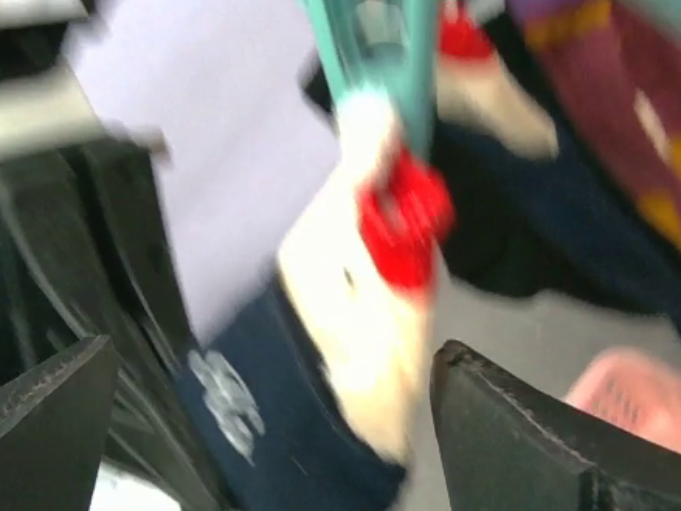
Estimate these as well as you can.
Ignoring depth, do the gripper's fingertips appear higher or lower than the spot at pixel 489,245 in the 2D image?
The gripper's fingertips are lower in the 2D image.
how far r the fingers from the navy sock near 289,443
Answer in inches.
About 1.7 in from the navy sock near 289,443.
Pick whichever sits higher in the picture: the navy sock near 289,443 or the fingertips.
The fingertips are higher in the picture.
